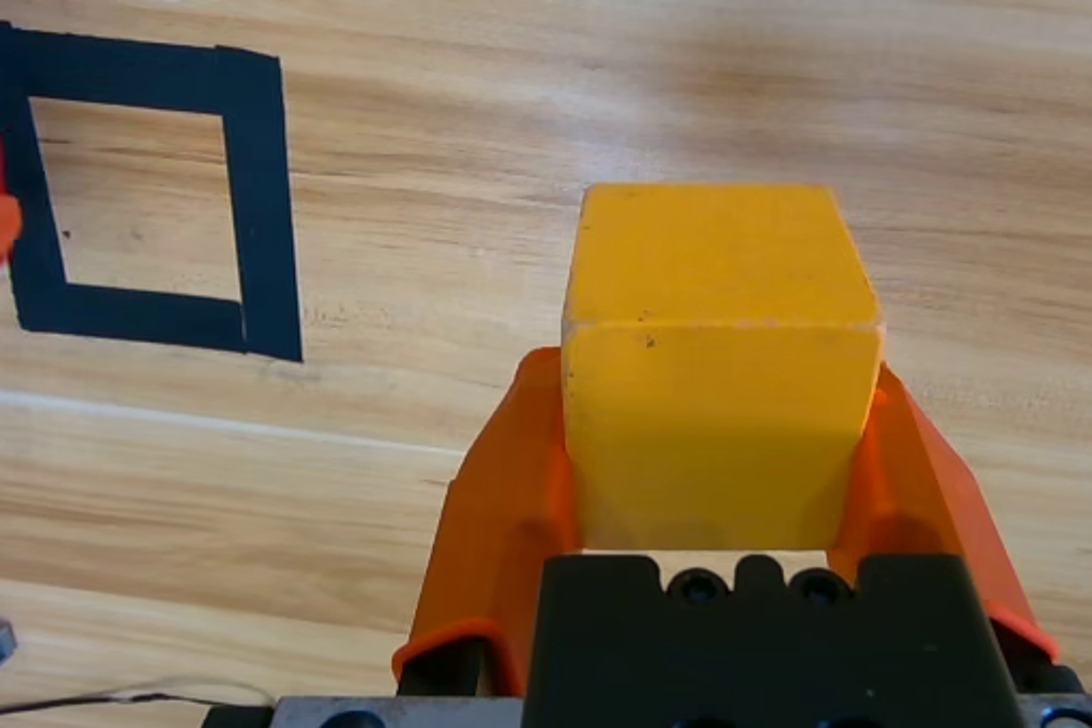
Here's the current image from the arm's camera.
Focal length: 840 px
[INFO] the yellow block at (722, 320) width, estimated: 39 mm.
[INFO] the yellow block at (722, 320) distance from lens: 102 mm.
